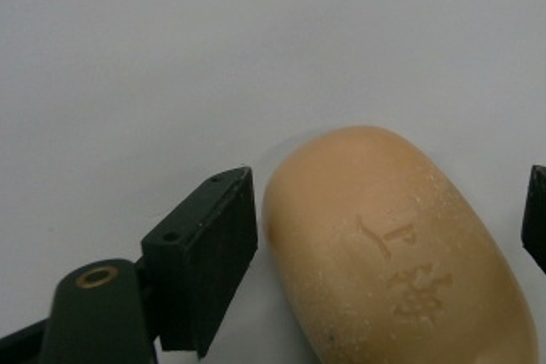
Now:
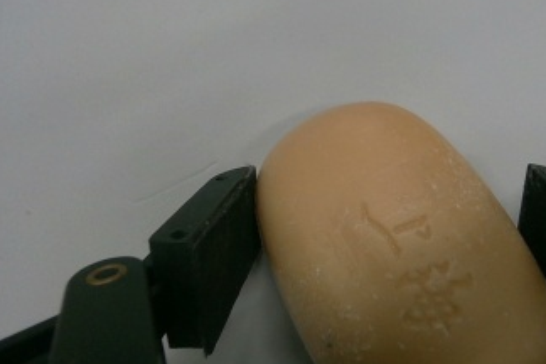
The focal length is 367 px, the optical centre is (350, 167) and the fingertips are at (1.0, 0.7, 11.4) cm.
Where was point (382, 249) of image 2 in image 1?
[375, 254]
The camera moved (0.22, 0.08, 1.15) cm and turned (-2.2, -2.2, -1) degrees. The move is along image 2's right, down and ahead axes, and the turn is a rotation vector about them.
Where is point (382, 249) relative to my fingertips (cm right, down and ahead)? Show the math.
In image 1: (375, 254)
Lens distortion: small
Corrected for the turn = (375, 254) rotated by (2.2, 2.2, 1) degrees = (388, 240)
Shift in y = 240 - 249 = -9 px, too small to triangulate
Estimated depth ≈ 6.8 cm
Right of the camera = (x - centre x) * depth / focal length = (382 - 350) * 6.8 / 367 = 0.6 cm
Down from the camera = (y - centre y) * depth / focal length = (249 - 167) * 6.8 / 367 = 1.5 cm
From the fingertips = (right, down, depth) - fingertips = (0.6, 1.5, 6.8) - (1.0, 0.7, 11.4) = (-0.4, 0.8, -4.6) cm
Between the fingers? maybe
